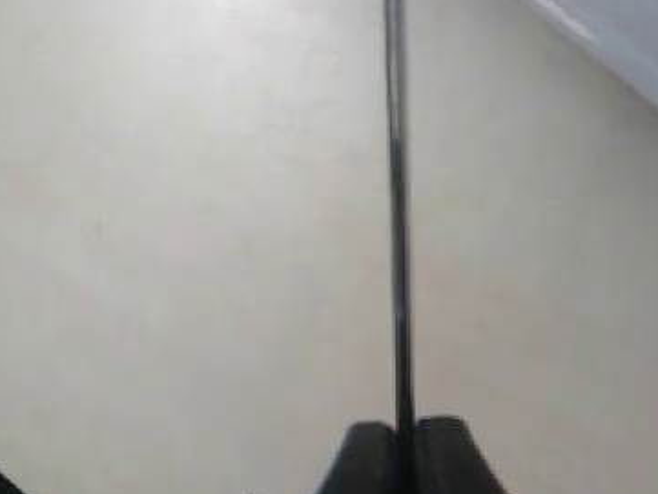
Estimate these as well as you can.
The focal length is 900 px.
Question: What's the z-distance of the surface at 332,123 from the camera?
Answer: about 24.5cm

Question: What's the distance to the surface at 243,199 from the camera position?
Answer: about 26.3cm

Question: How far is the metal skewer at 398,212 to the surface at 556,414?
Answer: about 6.5cm

